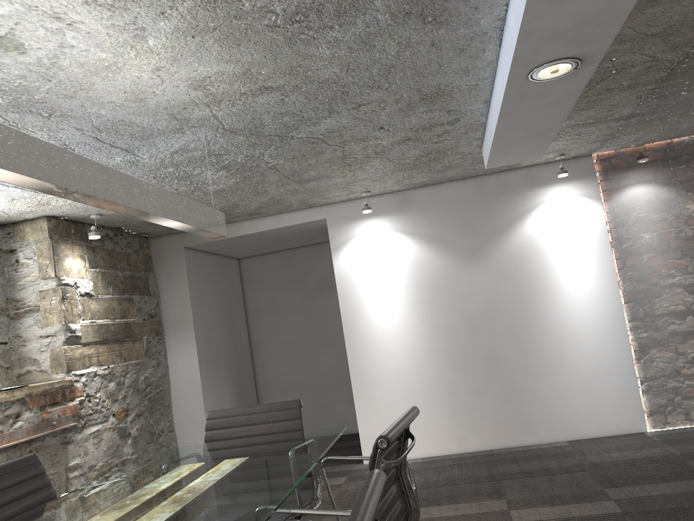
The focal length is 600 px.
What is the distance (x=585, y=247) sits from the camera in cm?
467

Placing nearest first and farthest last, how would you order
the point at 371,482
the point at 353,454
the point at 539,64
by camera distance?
the point at 371,482
the point at 539,64
the point at 353,454

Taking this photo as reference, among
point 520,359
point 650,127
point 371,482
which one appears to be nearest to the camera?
point 371,482

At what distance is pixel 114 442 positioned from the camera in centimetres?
421

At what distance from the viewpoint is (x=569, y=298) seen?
4.67 metres

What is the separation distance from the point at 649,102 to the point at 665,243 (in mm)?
815

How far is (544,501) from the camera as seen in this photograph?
3.35 m

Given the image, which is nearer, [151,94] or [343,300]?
[151,94]

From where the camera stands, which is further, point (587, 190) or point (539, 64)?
point (587, 190)

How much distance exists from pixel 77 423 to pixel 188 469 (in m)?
1.91

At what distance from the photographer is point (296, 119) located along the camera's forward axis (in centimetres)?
289

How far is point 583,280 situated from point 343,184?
201 centimetres

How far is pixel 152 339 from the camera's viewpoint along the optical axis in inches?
197

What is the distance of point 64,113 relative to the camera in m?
2.41

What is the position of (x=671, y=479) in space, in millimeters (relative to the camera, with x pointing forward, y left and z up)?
(3383, -1829, -1234)

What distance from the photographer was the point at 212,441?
2.80 metres

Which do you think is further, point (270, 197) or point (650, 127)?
point (270, 197)

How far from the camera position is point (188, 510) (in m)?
1.67

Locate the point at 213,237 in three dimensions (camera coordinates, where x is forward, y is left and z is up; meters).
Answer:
(2.74, 0.61, 0.11)

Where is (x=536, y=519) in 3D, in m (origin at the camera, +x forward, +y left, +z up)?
(3.10, -0.98, -1.34)

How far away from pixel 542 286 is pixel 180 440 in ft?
10.7

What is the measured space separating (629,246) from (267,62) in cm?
303

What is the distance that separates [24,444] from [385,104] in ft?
8.94
